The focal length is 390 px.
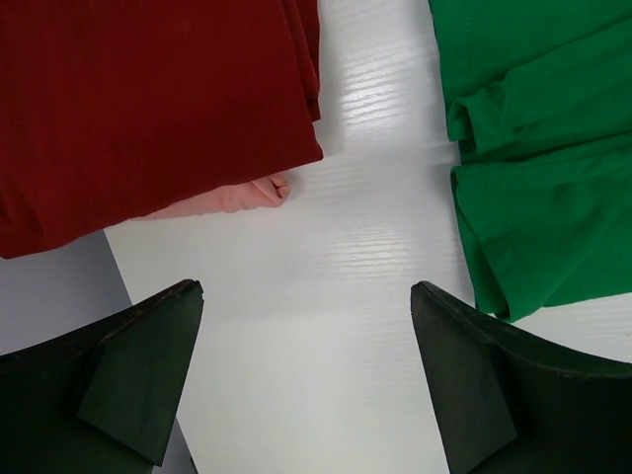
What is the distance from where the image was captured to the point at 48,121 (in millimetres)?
207

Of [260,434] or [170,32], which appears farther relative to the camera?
[260,434]

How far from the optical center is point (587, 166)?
0.194 m

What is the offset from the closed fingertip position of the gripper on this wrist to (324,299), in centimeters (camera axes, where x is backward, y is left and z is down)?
(-13.2, -1.0, 2.5)

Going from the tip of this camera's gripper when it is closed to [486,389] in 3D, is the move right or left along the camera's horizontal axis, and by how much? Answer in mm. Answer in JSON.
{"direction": "right", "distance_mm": 41}

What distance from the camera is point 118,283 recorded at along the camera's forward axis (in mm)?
346

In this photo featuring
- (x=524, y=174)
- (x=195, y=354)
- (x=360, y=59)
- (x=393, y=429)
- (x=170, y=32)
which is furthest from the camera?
(x=195, y=354)

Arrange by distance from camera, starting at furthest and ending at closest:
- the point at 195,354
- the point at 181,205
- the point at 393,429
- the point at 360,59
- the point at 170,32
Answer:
1. the point at 195,354
2. the point at 393,429
3. the point at 181,205
4. the point at 360,59
5. the point at 170,32

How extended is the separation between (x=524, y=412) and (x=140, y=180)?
8.14 inches

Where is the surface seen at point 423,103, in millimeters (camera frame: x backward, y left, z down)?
(-222, -60, -80)

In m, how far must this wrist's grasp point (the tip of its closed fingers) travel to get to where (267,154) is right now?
0.089

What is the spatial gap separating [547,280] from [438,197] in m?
0.076

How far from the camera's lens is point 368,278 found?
0.877ft

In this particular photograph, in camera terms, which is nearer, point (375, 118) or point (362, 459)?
point (375, 118)

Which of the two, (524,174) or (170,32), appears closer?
(170,32)

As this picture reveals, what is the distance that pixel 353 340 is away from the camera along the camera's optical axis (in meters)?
0.287

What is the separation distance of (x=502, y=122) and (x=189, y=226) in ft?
0.713

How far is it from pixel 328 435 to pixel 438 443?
0.090 m

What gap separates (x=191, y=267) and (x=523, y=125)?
9.58 inches

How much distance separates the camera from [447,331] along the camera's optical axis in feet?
0.343

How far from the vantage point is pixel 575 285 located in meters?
0.230

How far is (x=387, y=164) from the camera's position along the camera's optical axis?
0.782ft

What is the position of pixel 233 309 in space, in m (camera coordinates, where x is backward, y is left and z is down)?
(-0.304, 0.067, 0.053)

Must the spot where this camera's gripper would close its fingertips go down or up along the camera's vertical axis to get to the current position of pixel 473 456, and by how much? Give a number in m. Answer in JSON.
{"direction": "down", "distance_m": 0.033}

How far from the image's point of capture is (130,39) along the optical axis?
0.182 meters

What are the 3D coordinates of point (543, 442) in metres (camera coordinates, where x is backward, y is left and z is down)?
(-0.063, -0.037, 0.033)
